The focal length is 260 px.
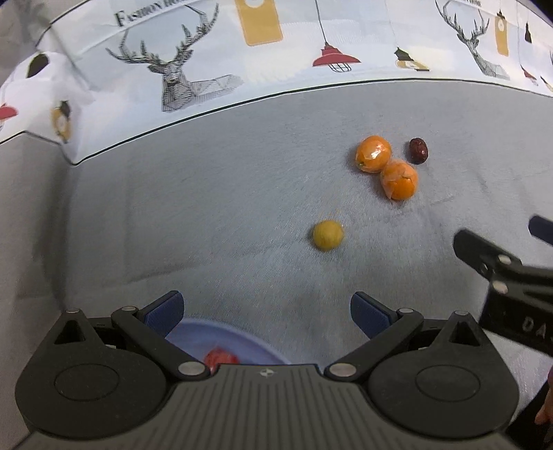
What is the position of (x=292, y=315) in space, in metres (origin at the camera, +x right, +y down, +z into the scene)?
(0.019, 0.069, 0.201)

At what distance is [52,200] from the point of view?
232mm

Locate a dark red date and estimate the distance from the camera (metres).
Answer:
[418,150], 0.236 metres

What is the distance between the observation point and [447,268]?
195 mm

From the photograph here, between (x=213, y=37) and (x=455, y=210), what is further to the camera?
(x=213, y=37)

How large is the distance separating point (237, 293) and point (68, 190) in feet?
0.953

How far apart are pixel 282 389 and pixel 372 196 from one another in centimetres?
21.9

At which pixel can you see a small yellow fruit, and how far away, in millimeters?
(327,234), 211 millimeters

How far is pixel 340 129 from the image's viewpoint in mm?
274

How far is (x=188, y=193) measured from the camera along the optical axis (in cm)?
26.0

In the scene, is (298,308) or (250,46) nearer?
(298,308)

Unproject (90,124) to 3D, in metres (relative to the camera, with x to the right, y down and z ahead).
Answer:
(-0.295, -0.176, 0.320)

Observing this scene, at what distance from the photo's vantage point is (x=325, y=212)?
0.770ft

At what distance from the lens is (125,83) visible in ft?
1.086

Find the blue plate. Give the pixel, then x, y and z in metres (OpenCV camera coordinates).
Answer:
(221, 332), at (-0.036, 0.075, 0.178)

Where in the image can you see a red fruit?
(220, 358)

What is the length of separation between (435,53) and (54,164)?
64.8cm

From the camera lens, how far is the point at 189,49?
31.8cm

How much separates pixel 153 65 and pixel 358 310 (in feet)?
1.436

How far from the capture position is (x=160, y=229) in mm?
247
